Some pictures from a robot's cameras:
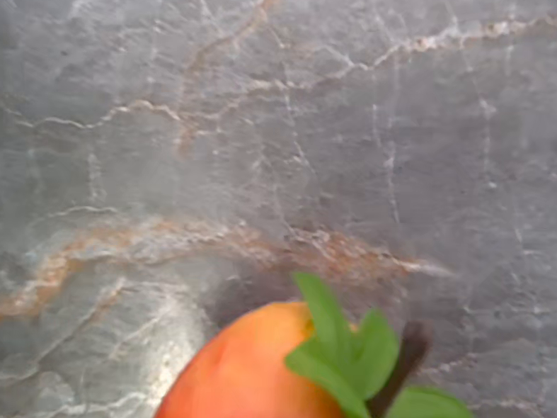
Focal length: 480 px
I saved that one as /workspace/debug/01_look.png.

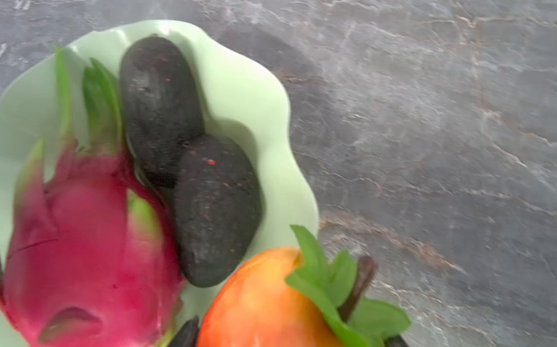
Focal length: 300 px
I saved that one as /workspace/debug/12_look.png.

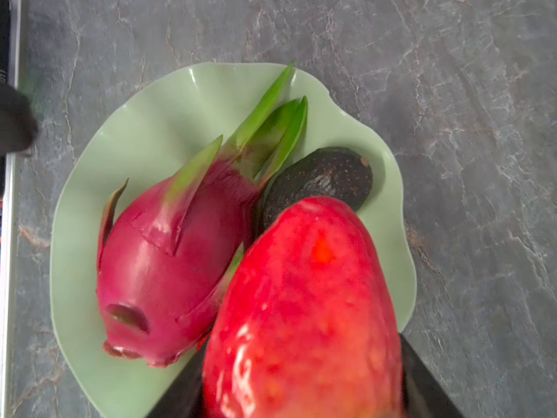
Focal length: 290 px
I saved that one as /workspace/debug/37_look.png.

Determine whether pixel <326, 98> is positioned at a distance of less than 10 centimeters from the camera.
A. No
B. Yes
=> A. No
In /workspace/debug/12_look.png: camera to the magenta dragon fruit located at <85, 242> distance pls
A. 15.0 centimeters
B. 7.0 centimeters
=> A. 15.0 centimeters
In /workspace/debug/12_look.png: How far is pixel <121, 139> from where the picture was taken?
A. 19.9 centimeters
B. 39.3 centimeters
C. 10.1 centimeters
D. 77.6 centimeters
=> A. 19.9 centimeters
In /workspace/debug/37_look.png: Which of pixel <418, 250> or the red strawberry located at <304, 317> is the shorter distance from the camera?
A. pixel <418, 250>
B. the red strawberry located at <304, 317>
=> B. the red strawberry located at <304, 317>
